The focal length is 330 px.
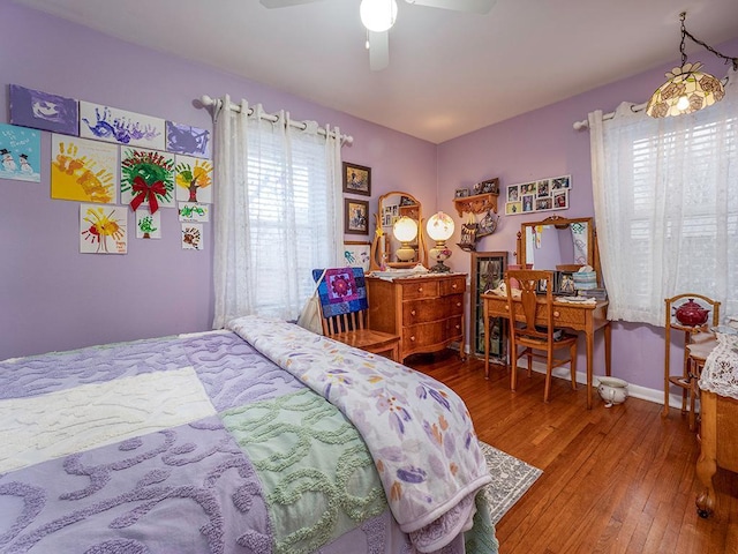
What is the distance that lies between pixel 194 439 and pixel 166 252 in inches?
74.0

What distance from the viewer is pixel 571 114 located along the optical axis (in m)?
2.91

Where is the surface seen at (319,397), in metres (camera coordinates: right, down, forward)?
(-0.15, 0.37, 1.01)

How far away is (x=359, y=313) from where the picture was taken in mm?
3133

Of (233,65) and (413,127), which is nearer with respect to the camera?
(233,65)

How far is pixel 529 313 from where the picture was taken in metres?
2.66

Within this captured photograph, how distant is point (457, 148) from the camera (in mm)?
3820

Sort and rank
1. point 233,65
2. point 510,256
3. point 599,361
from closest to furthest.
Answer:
point 233,65 → point 599,361 → point 510,256

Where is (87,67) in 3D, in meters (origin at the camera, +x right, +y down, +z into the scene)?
(-1.73, -1.29, 2.00)

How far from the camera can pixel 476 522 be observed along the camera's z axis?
1022 millimetres

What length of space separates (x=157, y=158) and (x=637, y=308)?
374 centimetres

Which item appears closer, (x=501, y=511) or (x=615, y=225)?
(x=501, y=511)

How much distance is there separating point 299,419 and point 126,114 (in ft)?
7.70

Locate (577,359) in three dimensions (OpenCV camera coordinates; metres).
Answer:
(1.90, 0.75, 2.97)

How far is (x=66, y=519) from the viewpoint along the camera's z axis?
54cm

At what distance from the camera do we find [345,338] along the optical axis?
109 inches

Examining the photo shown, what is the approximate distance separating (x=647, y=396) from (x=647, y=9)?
265cm

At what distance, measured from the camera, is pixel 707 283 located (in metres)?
2.27

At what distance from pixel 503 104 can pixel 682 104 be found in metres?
1.40

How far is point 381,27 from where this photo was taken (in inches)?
56.5

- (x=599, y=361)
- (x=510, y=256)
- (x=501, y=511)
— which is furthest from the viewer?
(x=510, y=256)

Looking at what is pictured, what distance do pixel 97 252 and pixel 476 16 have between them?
270cm
